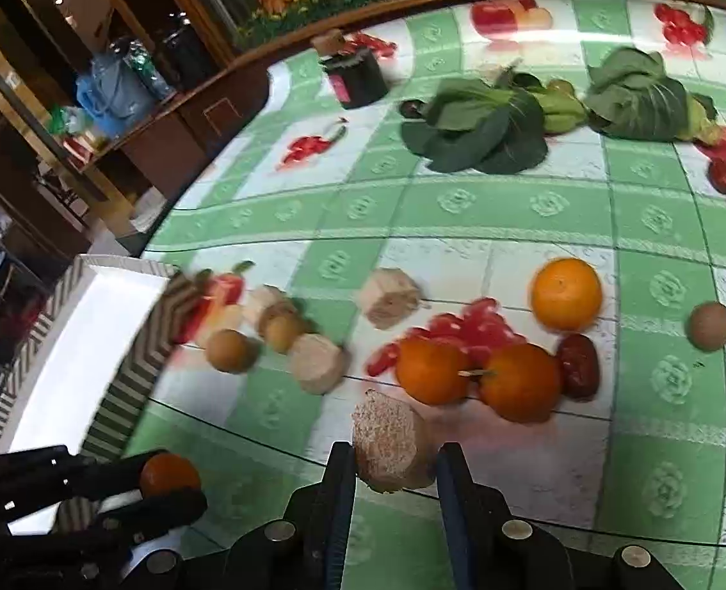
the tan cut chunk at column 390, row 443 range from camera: 112 mm
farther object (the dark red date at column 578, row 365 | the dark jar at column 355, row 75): The dark jar
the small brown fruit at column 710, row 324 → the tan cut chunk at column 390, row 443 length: 145 mm
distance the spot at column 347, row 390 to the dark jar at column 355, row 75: 331 mm
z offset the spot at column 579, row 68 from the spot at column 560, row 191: 95 mm
